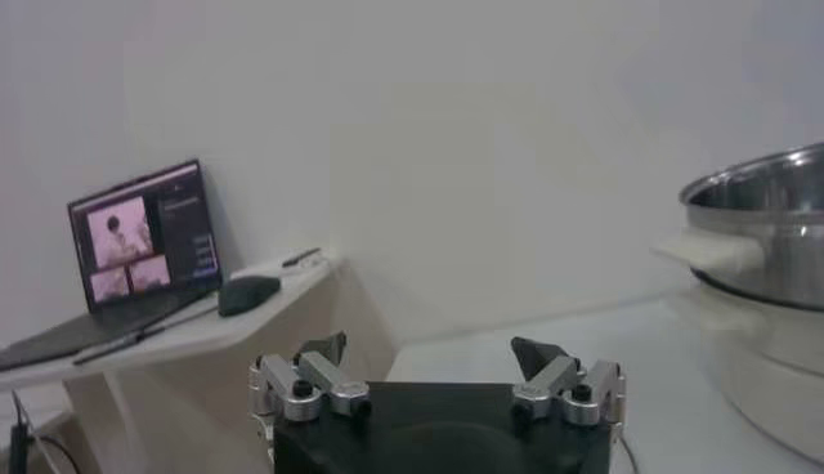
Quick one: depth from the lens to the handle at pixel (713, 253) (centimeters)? about 33.3 centimetres
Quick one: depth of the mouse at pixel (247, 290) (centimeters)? about 58.1 centimetres
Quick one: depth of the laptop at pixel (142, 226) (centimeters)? about 88.2 centimetres
